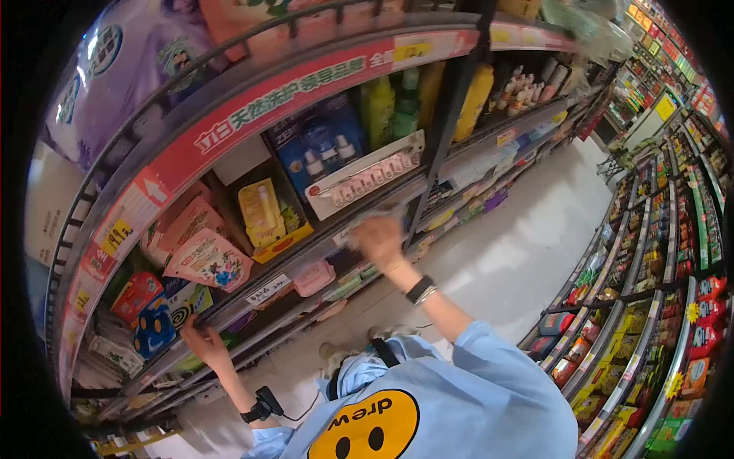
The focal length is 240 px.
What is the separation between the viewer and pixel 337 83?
0.151m

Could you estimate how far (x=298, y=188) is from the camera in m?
0.402

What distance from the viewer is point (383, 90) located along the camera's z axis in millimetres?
302

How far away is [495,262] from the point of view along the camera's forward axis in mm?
1520

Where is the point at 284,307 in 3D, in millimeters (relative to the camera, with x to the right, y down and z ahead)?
(-316, 226, 685)

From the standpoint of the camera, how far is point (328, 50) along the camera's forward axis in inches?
4.79

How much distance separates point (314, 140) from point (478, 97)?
1.037 feet

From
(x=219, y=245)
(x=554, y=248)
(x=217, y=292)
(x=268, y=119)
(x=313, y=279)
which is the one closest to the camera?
(x=268, y=119)

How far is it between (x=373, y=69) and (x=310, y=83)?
56mm

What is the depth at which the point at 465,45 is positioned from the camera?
0.177 m

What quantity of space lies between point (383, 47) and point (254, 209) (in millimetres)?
345

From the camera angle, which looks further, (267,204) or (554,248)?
(554,248)

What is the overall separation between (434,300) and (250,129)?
406 millimetres

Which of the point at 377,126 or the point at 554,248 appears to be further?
the point at 554,248

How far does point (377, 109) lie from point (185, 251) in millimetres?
363

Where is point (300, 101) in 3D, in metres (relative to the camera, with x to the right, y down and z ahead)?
(-0.061, -0.100, 0.146)

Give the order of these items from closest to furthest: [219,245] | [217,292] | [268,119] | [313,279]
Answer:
[268,119], [219,245], [217,292], [313,279]

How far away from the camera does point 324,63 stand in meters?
0.129

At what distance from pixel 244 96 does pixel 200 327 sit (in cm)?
42.9

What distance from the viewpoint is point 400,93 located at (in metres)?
0.328

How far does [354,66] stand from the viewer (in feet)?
0.477

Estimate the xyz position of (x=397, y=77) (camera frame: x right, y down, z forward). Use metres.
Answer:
(0.022, -0.248, 0.305)

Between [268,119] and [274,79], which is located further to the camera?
[268,119]
